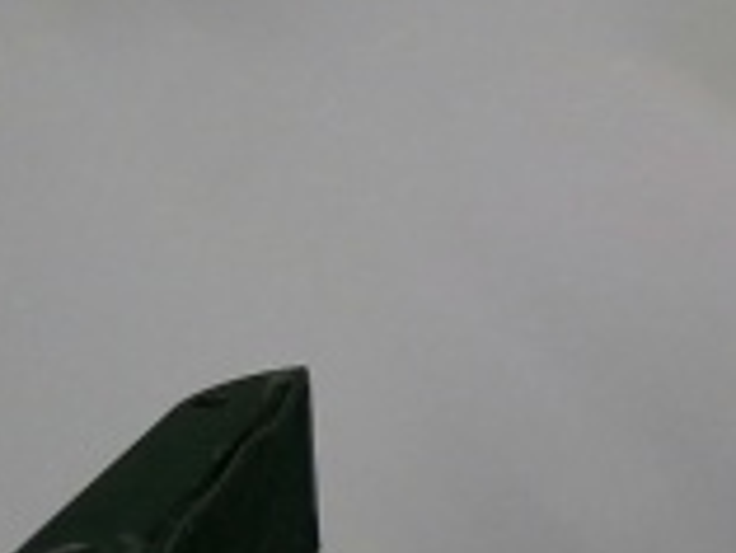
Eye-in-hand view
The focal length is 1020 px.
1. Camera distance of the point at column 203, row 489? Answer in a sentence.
The picture puts the point at column 203, row 489 at a depth of 79 mm.
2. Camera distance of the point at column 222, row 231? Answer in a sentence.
The picture puts the point at column 222, row 231 at a depth of 248 mm.
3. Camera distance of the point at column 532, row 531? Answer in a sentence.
The picture puts the point at column 532, row 531 at a depth of 176 mm.
